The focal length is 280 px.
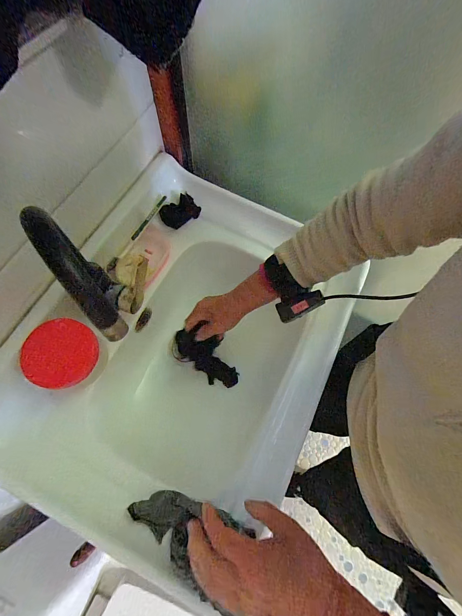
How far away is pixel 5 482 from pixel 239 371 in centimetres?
40.5

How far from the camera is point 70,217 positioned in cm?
48.8

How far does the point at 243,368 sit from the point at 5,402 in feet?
1.344

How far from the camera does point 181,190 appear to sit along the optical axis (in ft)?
1.877

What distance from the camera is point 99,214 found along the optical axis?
508mm

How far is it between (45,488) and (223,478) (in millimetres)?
259

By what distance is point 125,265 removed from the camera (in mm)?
518

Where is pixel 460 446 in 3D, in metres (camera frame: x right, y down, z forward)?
(0.163, 0.098, 0.197)

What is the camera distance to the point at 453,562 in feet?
0.596

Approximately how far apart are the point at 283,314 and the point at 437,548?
28.2cm

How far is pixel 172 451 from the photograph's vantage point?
48.3 cm

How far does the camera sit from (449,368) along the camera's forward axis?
21.7 cm

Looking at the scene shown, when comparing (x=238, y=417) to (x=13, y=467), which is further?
(x=238, y=417)

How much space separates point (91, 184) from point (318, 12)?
391 mm

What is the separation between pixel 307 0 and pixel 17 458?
65.5 centimetres

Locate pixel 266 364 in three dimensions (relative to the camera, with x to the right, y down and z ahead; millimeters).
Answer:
(77, 121, 597)

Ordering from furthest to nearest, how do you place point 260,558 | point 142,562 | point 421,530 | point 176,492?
1. point 176,492
2. point 142,562
3. point 260,558
4. point 421,530

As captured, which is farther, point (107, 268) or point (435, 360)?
point (107, 268)

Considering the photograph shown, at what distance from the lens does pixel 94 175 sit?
0.470 m

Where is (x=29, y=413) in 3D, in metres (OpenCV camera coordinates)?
(-0.319, 0.166, 0.439)

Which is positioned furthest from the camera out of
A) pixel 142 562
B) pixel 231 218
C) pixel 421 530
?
pixel 231 218

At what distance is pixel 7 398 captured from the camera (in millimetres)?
428
